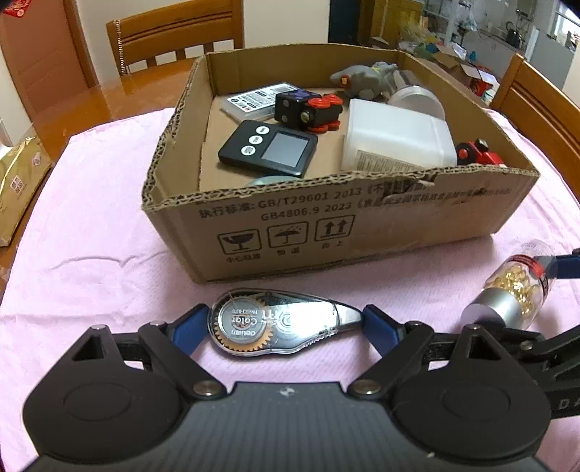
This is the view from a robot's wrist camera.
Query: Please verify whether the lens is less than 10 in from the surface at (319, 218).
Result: yes
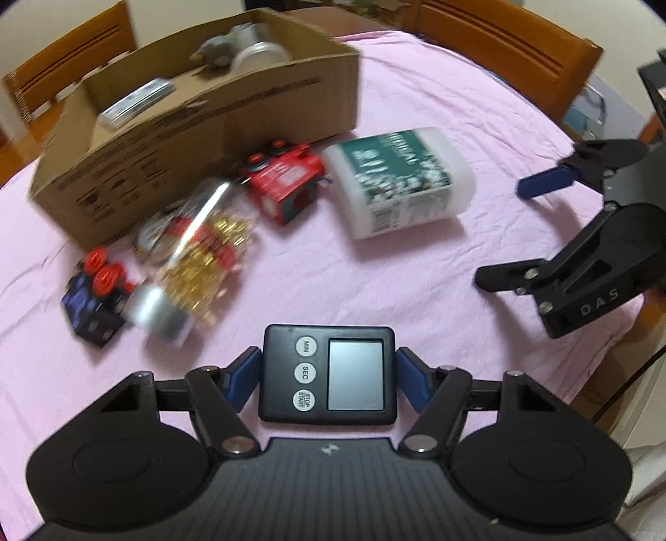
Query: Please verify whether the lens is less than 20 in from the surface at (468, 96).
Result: yes
